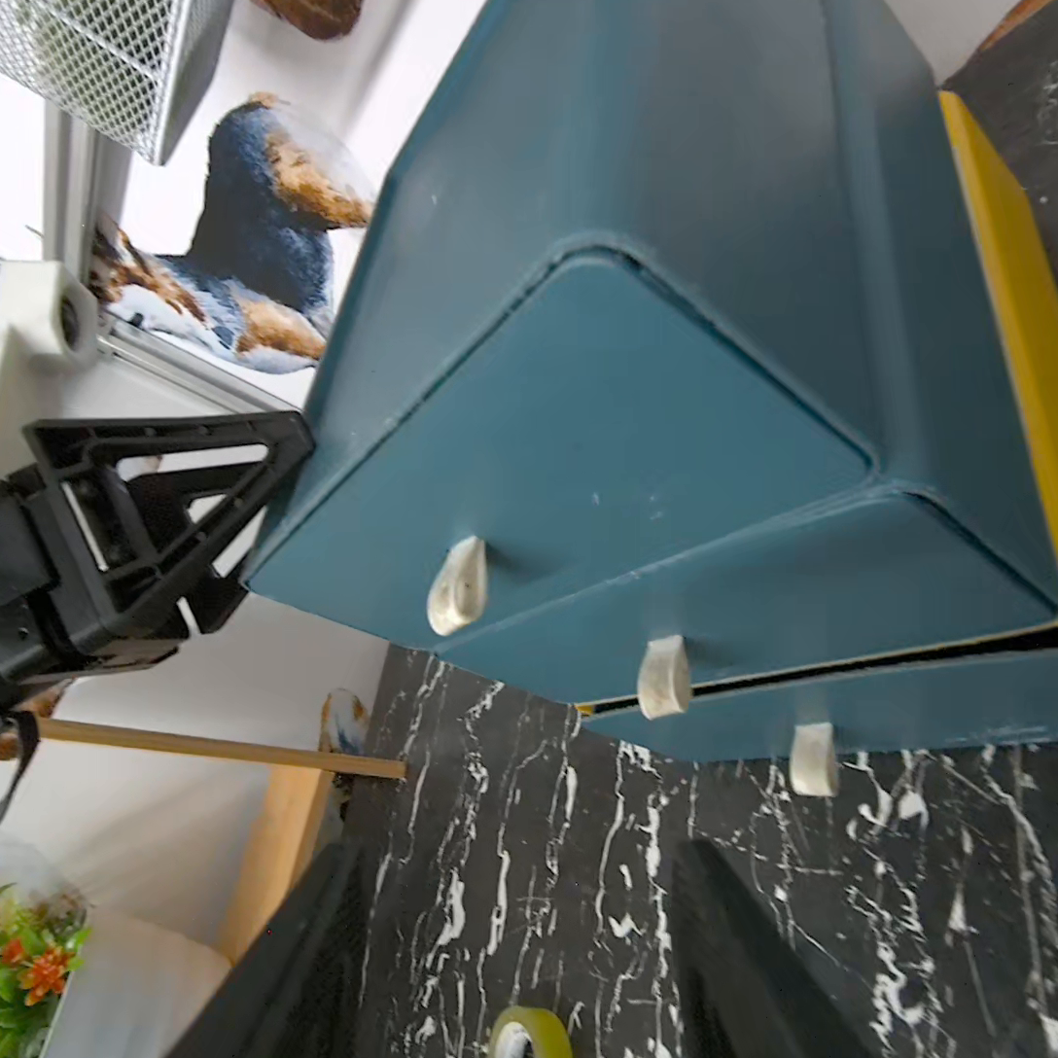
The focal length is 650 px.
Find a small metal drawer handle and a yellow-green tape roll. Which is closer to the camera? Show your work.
Small metal drawer handle: pixel (459, 592), depth ≈ 15.6 cm
Yellow-green tape roll: pixel (530, 1025), depth ≈ 32.5 cm
Compare the depths: 15.6 < 32.5
Closer: small metal drawer handle
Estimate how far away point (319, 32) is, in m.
0.422
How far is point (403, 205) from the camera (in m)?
0.265
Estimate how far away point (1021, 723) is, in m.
0.197
